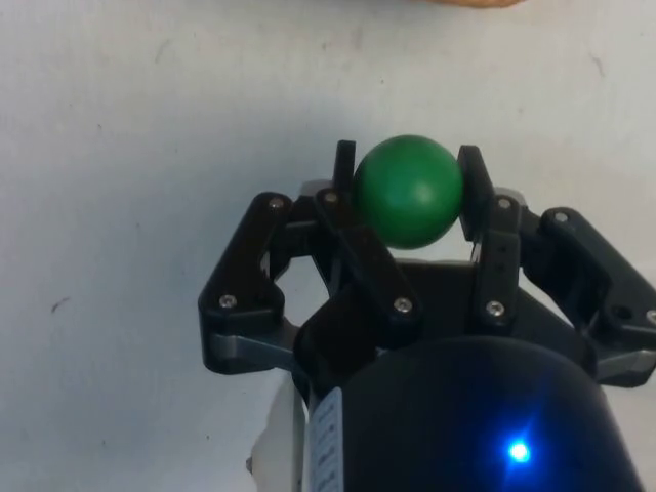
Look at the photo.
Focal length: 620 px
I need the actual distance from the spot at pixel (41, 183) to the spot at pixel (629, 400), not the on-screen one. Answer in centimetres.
About 43.1 centimetres apart.
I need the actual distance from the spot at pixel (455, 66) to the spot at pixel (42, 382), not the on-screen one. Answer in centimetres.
About 33.1 centimetres apart.
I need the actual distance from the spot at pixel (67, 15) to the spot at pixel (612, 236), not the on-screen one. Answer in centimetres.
About 33.3 centimetres apart.
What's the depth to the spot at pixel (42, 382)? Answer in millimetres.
It's about 422 millimetres away.
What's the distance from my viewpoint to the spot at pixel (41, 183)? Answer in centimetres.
Roughly 34.6 centimetres from the viewpoint.
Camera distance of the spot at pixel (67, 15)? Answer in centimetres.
30.0 centimetres or so.
